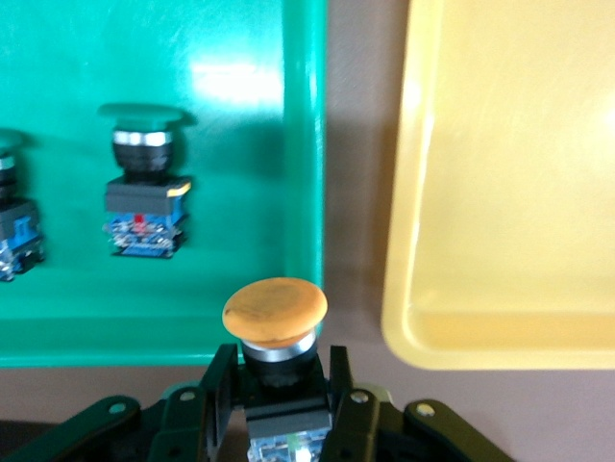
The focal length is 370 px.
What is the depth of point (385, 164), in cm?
21.7
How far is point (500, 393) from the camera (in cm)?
27.0
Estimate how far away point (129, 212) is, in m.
0.19
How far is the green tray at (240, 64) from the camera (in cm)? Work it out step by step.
Physical span ≈ 17.5 cm
Edges: (20, 183), (322, 183)
Apparent span = 322 − 20 = 302 px
Distance from the camera = focal length × physical span ÷ apparent span = 370 × 17.5 ÷ 302 = 21.4 cm
